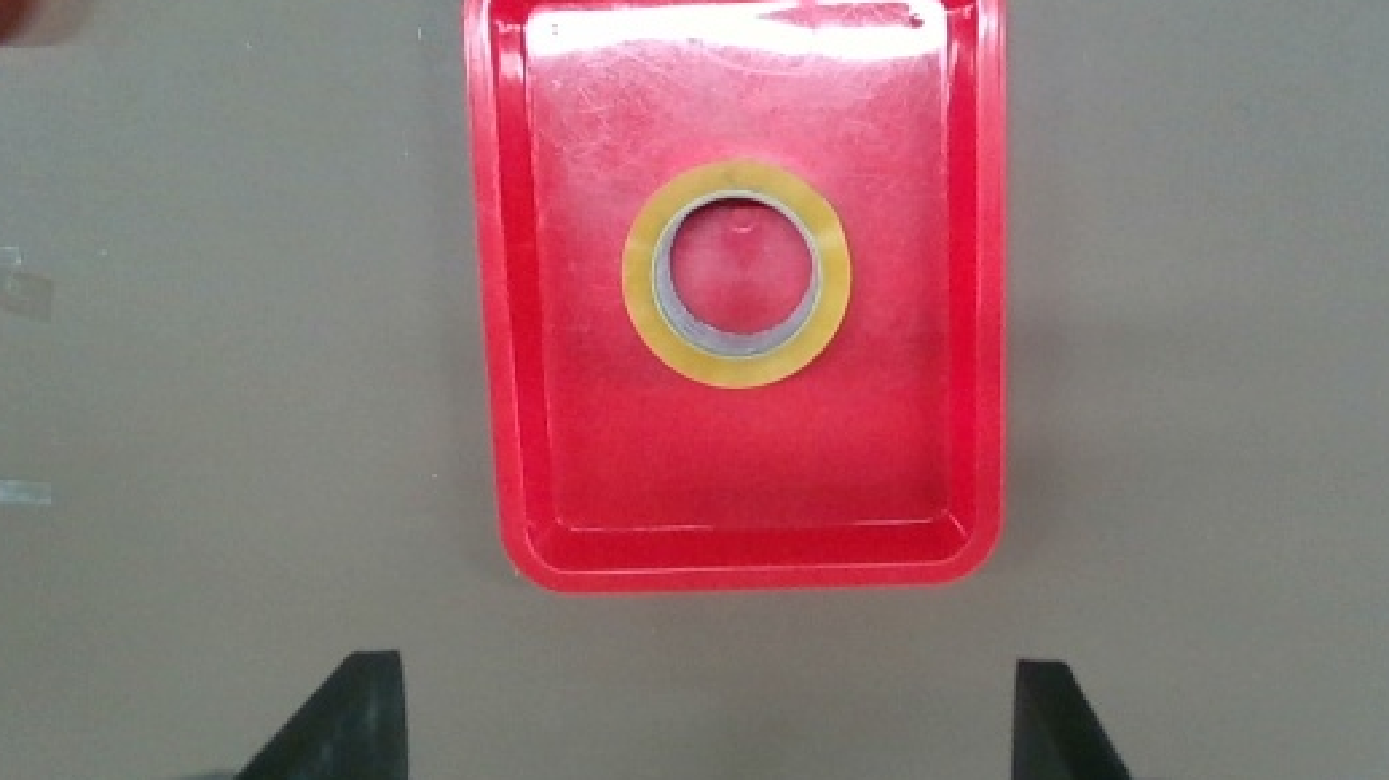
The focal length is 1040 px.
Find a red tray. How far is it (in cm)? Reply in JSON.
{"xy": [741, 135], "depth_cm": 54.4}
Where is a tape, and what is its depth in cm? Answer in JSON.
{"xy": [722, 357], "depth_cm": 51.1}
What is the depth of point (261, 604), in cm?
58.4
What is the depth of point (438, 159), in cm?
54.6
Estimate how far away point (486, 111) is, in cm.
51.3
